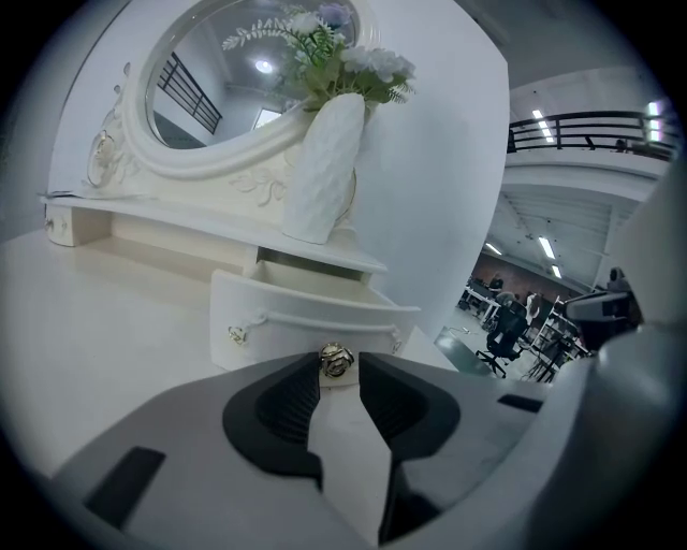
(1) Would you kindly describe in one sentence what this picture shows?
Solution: A gripper is at the knob of an open drawer on a cream-white dressing table with a mirror and a vase of flowers, with an office-like area in the background.
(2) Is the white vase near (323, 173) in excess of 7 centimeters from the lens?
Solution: Yes
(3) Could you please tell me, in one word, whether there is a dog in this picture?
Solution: No
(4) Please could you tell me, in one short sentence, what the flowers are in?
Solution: The flowers are in a white textured vase.
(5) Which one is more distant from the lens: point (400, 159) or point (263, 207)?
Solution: Point (400, 159)
